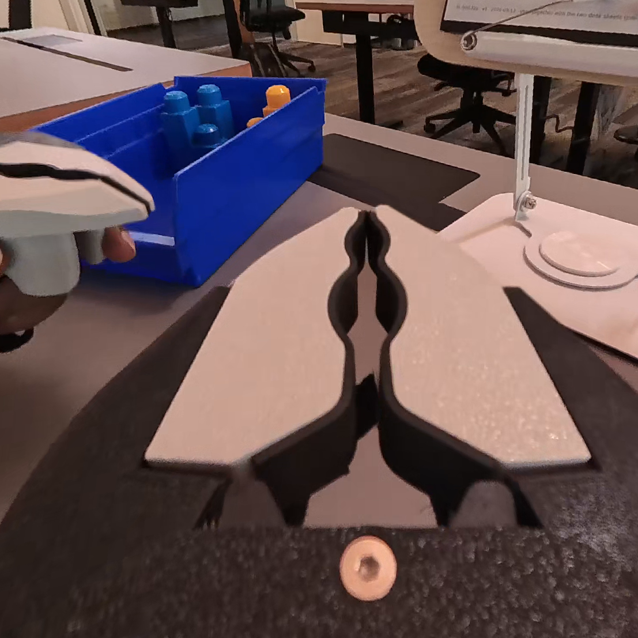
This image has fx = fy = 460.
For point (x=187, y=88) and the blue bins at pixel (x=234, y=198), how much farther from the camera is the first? 18.0 centimetres
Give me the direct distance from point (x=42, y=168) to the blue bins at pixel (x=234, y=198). 18.9 centimetres
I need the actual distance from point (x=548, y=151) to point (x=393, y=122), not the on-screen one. 95.5 centimetres
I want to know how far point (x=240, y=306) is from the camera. 9.4 centimetres
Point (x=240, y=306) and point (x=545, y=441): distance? 5.8 centimetres
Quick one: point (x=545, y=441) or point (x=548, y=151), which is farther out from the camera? point (x=548, y=151)
